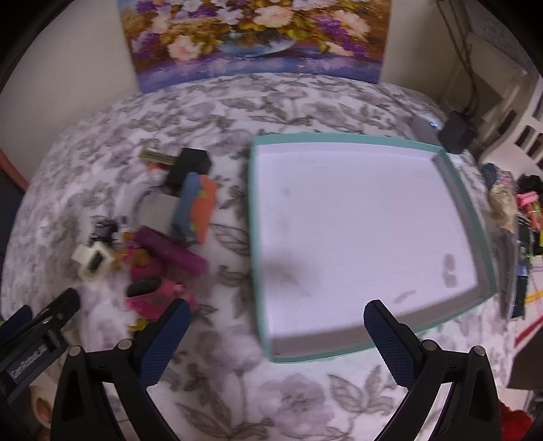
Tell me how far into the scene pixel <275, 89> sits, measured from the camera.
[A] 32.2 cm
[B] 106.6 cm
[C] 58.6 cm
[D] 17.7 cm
A
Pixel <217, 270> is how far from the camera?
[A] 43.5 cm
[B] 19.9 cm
B
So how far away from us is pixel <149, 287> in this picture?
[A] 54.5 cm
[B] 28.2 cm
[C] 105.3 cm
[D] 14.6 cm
D
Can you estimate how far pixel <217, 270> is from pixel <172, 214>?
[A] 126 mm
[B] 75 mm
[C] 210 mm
B
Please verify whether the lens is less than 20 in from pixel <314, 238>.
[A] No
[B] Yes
B
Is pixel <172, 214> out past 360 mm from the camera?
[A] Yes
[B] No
B
